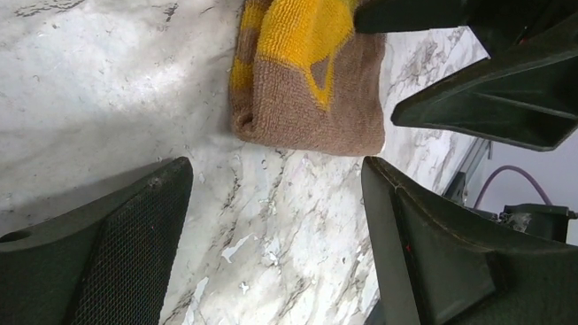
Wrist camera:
1. Which way is the pinched brown cloth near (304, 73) from the fingertips, left or right, and how far in cm?
1.3 cm to the right
2. Along the approach vector, what's the offset from the TCP to the pinched brown cloth in cm?
about 4.1 cm
